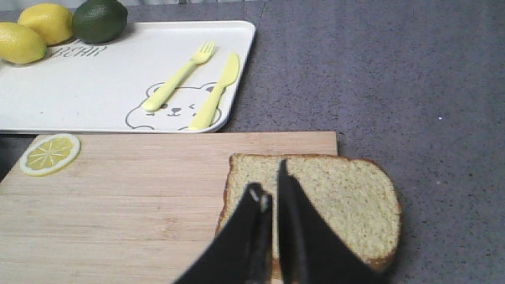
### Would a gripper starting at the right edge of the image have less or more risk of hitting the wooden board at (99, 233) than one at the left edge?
Less.

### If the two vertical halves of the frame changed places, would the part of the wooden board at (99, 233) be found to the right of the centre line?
Yes.

